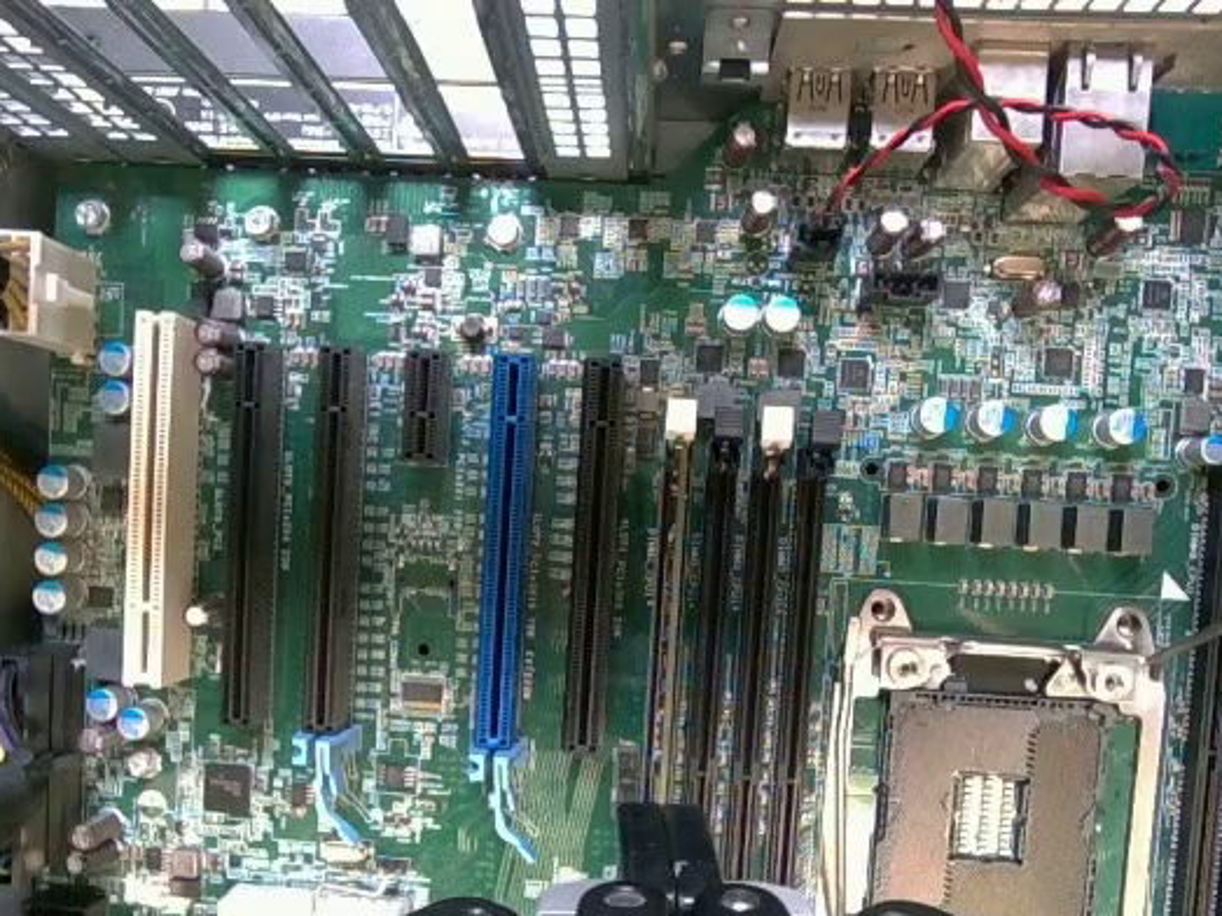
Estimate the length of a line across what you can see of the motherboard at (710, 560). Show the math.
Real size ≈ 27.2 cm
Endpoints: (38, 594), (1205, 536)
Apparent size = √((1205 - 38)² + (594 - 536)²) = 1168 px
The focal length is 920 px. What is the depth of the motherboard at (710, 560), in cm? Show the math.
Distance from the camera = focal length × real size / apparent size = 920 × 27.2 / 1168 = 21.4 cm
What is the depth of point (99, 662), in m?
0.22
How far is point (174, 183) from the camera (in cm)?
21.9
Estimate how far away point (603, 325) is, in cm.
21.5
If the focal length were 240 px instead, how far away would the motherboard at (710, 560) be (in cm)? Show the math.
Distance from the camera = focal length × real size / apparent size = 240 × 27.2 / 1168 = 5.6 cm
